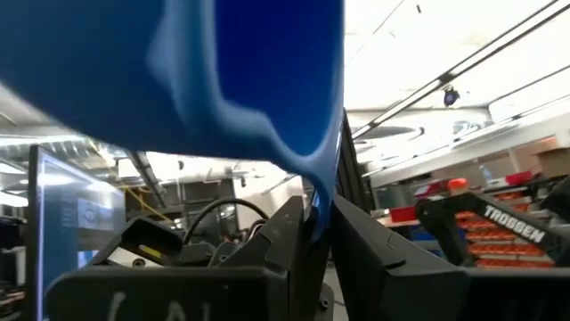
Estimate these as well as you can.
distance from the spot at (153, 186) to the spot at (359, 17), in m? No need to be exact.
3.4 metres

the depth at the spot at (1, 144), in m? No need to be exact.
3.2 metres

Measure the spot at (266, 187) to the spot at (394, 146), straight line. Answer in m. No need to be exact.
2.1 metres

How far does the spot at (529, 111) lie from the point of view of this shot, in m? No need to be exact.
3.5 metres

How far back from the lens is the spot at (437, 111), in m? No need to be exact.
4.2 metres

